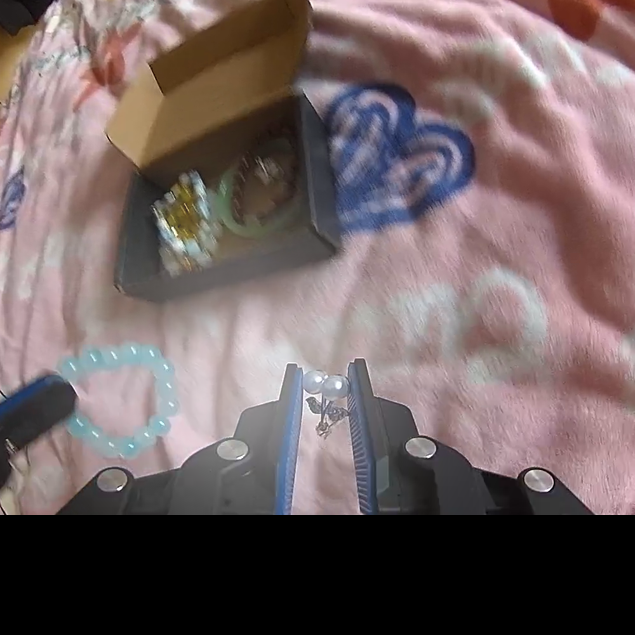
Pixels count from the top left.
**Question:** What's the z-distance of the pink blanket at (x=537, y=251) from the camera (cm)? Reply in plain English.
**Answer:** Along the camera's viewing axis, the pink blanket at (x=537, y=251) is 17.3 cm out.

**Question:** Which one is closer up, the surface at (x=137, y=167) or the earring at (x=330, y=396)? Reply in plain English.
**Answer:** Of the surface at (x=137, y=167) and the earring at (x=330, y=396), the lower depth value goes to the earring at (x=330, y=396).

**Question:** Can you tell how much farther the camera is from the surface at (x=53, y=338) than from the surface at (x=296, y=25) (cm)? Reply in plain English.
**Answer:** Seen from the camera, the surface at (x=53, y=338) lies further off than the surface at (x=296, y=25) by about 5.1 cm.

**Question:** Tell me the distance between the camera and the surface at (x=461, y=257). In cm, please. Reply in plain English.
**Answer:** From where the picture was taken, the surface at (x=461, y=257) is about 19.1 cm away.

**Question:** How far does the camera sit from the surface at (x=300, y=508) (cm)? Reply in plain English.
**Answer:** The camera is separated from the surface at (x=300, y=508) by 19.1 cm.

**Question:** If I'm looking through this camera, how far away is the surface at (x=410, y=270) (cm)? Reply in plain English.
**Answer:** Measured from the camera, the surface at (x=410, y=270) is 19.9 cm away.

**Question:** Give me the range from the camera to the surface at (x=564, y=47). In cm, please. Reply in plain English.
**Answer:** The estimated depth of the surface at (x=564, y=47) from the camera is 19.3 cm.

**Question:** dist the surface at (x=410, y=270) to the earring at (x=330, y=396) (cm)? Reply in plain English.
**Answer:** Measured point to point, the surface at (x=410, y=270) and the earring at (x=330, y=396) are 10.3 cm apart.

